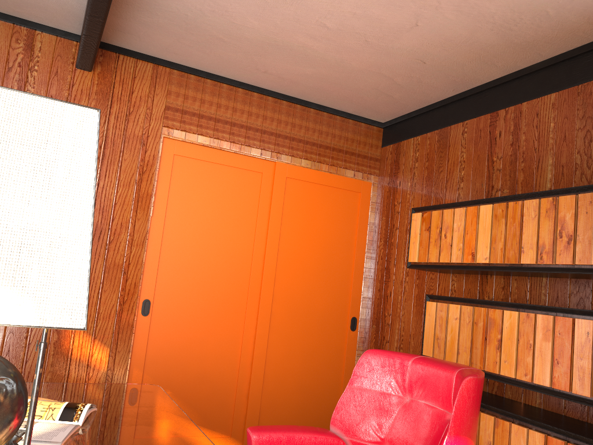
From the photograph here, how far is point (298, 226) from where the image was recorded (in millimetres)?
3895

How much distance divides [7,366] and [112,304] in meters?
2.68

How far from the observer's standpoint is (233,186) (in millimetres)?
3711

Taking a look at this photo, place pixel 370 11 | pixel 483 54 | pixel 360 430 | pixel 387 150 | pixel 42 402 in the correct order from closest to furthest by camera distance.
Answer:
pixel 42 402, pixel 360 430, pixel 370 11, pixel 483 54, pixel 387 150

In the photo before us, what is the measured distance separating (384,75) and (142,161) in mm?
1675

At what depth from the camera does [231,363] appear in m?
3.62

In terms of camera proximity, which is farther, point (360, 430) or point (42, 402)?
point (360, 430)

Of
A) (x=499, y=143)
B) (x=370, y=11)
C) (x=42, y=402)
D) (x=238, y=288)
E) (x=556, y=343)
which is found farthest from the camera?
(x=238, y=288)

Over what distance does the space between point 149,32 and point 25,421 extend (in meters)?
2.30

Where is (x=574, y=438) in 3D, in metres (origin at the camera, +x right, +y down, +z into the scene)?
(1.16, 0.90, 2.14)

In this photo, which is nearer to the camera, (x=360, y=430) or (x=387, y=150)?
(x=360, y=430)

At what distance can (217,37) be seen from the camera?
3.06m

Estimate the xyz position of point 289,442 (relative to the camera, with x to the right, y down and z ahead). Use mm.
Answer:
(-24, 779, 1819)

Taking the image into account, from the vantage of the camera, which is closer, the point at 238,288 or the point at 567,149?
the point at 567,149

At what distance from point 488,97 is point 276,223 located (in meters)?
1.68

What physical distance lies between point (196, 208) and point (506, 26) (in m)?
2.20

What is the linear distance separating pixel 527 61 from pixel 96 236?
278cm

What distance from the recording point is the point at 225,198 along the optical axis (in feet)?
12.1

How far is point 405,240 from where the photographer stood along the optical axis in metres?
3.80

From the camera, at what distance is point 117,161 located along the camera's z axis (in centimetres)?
331

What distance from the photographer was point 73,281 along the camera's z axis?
0.61 meters

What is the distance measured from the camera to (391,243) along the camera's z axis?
394 cm

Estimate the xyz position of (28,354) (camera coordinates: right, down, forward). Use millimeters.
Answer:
(-1577, 774, 3018)
